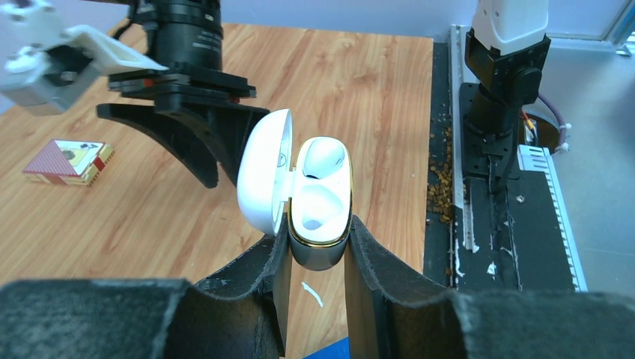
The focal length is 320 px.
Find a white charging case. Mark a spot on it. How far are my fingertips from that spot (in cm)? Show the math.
Where the fingertips would meet: at (320, 220), depth ≈ 14.9 cm
White charging case: at (272, 183), depth ≈ 10.0 cm
Forward = object depth - fingertip depth = 10.0 - 14.9 = -4.9 cm
Right of the fingertips ≈ -1.4 cm
Down from the fingertips ≈ -1.7 cm
Straight-line distance = √(forward² + right² + down²) = √((-4.9)² + (-1.4)² + (-1.7)²) = 5.4 cm
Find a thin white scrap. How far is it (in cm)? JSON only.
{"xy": [305, 286], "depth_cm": 34.3}
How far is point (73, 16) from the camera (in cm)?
64.4
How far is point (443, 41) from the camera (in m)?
0.682
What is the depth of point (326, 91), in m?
0.549
